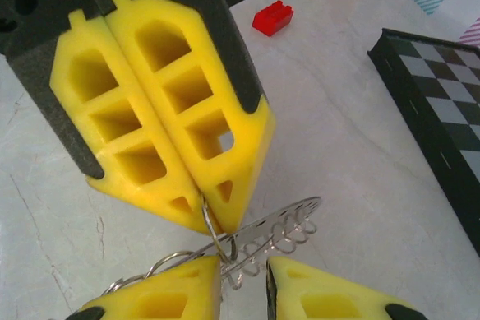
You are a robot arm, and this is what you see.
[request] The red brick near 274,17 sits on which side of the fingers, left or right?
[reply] right
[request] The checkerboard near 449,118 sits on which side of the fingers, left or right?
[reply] right
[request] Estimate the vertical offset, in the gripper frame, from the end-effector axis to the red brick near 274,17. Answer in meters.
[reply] up: 0.042 m
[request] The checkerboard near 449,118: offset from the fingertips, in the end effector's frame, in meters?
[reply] right: 0.236 m, down: 0.055 m and forward: 0.278 m
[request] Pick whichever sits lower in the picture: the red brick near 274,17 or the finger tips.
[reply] the finger tips
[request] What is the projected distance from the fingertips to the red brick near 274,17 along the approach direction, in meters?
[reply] about 0.412 m
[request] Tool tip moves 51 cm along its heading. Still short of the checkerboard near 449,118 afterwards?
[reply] no
